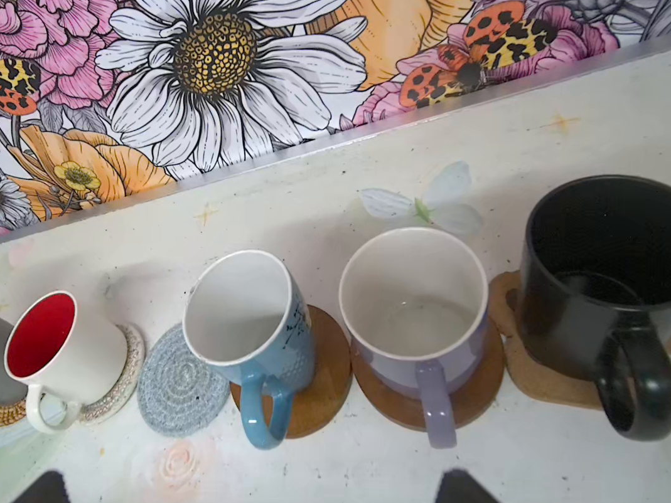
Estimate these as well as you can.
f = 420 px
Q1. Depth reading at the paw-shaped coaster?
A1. ~0.324 metres

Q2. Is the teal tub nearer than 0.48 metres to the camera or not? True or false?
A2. Not found

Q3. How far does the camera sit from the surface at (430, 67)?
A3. ~0.497 metres

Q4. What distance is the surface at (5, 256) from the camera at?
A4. ~0.579 metres

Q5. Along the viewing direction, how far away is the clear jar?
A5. Can't see any clear jar

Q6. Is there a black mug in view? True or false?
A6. True

